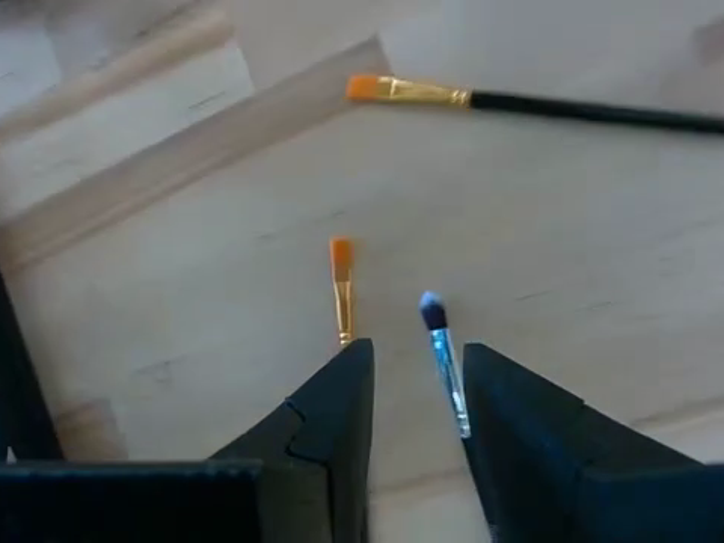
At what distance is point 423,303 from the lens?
18.3cm

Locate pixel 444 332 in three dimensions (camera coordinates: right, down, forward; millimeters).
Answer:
(31, 23, 181)

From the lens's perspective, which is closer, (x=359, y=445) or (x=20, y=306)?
(x=359, y=445)

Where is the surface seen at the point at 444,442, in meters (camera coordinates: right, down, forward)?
(0.031, 0.065, 0.185)

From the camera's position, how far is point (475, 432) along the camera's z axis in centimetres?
9.6

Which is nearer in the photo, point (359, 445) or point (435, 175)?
point (359, 445)

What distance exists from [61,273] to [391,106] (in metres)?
0.16

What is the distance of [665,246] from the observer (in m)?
0.16

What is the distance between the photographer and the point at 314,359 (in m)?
0.20

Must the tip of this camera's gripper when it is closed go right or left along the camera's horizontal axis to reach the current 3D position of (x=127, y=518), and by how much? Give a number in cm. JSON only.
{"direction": "left", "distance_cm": 3.0}

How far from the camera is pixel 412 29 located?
7.02 inches

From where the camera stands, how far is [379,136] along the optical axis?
0.602ft

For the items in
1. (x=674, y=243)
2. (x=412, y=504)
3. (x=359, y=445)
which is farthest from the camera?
(x=412, y=504)

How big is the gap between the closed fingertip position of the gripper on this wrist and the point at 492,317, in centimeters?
7.7

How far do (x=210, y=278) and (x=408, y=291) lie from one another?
83 millimetres

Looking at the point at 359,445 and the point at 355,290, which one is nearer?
the point at 359,445

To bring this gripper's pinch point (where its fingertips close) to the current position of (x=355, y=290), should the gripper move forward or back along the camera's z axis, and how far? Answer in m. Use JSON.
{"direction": "forward", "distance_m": 0.080}

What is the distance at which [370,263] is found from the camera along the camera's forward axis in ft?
0.61

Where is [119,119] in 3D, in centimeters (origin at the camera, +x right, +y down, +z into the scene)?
(-10.3, -6.5, 21.0)

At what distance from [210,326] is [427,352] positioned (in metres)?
0.09

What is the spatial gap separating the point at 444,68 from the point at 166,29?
0.380 feet

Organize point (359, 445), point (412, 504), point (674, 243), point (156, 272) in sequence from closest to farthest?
point (359, 445) → point (674, 243) → point (412, 504) → point (156, 272)

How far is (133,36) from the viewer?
206mm

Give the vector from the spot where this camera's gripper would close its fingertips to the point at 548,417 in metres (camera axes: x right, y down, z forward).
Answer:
(0.014, 0.001, -0.040)

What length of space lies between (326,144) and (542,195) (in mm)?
82

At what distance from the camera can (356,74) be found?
0.18 m

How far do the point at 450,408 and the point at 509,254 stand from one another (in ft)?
0.20
